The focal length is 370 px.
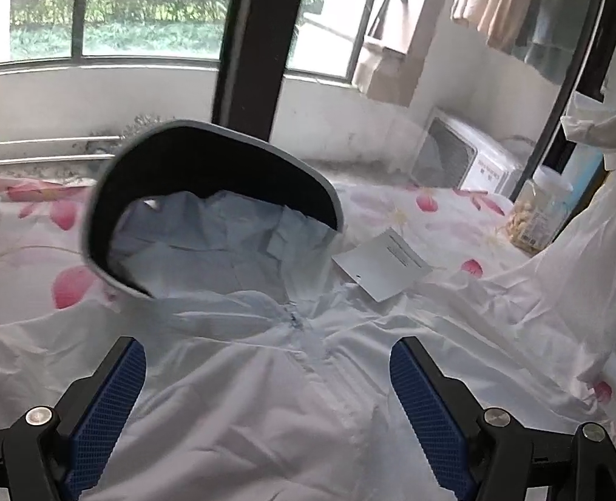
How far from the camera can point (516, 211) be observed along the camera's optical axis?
494 millimetres

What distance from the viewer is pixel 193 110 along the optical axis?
5.426 feet

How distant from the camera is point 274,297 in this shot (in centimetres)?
30.2

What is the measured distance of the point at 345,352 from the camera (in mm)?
276

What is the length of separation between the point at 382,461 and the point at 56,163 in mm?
1810

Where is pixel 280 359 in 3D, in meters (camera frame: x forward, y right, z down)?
(0.256, -0.019, 0.077)

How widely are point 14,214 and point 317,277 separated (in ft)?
0.957

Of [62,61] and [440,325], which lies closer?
[440,325]

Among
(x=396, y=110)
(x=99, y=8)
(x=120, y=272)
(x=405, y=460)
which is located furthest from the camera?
(x=396, y=110)

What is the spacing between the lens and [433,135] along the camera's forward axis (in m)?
2.158

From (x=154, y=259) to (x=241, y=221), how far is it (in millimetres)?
88

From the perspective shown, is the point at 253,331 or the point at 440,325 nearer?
the point at 253,331

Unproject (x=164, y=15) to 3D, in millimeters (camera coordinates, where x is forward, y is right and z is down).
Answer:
(1394, -637, -1085)

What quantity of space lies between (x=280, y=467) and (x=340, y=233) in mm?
231

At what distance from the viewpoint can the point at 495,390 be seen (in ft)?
0.907

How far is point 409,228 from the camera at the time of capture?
1.434ft

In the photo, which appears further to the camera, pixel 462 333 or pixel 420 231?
pixel 420 231

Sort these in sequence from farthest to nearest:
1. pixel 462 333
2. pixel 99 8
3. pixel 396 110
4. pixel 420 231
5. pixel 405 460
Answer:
pixel 396 110 > pixel 99 8 > pixel 420 231 > pixel 462 333 > pixel 405 460

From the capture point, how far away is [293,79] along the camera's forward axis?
176.8 centimetres

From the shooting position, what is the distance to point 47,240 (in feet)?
0.882

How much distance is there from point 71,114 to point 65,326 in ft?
5.308

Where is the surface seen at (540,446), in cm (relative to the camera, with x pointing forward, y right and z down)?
(6.6, 5.5, 4.5)

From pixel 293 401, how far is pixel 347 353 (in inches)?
2.41
